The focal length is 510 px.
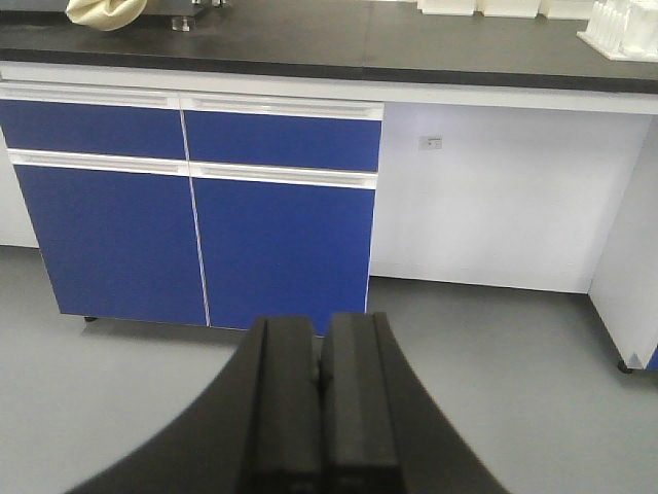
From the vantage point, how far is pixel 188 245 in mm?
1149

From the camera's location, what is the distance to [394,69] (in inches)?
34.97

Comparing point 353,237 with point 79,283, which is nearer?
point 353,237

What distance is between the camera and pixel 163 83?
0.953 m

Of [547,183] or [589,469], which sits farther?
[547,183]

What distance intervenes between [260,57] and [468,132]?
0.602 m

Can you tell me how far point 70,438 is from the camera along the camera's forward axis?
1.082 metres

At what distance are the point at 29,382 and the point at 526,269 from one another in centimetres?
132.3

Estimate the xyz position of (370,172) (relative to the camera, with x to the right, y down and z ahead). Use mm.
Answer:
(103, -104, 1005)

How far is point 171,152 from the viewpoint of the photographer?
1036 mm

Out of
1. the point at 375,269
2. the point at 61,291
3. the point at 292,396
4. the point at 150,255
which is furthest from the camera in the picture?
the point at 375,269

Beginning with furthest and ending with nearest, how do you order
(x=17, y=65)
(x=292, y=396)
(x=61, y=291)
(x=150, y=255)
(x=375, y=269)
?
(x=375, y=269)
(x=61, y=291)
(x=150, y=255)
(x=17, y=65)
(x=292, y=396)

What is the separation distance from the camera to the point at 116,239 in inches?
45.86

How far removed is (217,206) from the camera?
1.087 meters

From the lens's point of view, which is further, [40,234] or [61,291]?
[61,291]

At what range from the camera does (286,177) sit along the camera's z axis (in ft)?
3.394

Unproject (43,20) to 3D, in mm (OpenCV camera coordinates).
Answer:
(-607, -453, 1132)

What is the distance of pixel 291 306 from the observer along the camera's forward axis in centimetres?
120.6

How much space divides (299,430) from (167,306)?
123.9cm

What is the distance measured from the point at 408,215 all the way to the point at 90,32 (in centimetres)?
89.8

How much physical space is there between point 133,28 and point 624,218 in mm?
1245

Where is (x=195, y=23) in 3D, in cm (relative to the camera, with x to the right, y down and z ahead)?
(-27.5, -45.3, 114.7)

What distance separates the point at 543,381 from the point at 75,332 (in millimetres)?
1174
